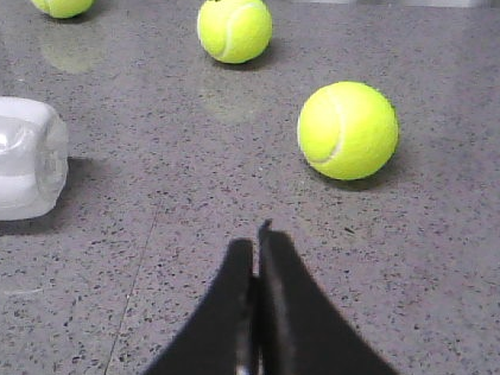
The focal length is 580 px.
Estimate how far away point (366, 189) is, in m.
0.396
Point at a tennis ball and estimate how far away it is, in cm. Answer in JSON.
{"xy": [346, 121], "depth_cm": 36.8}
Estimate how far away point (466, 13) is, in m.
0.647
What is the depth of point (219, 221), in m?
0.368
